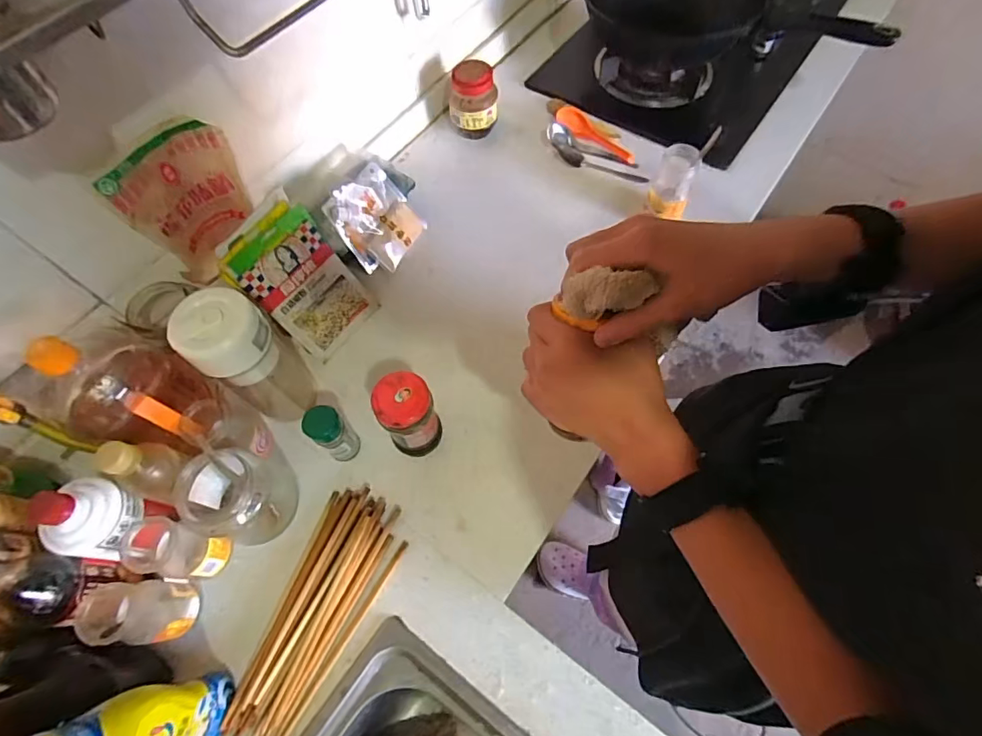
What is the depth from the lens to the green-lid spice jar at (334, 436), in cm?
60.3
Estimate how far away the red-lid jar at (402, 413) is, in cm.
59.9
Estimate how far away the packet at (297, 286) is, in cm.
68.8
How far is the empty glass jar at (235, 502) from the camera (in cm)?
57.1
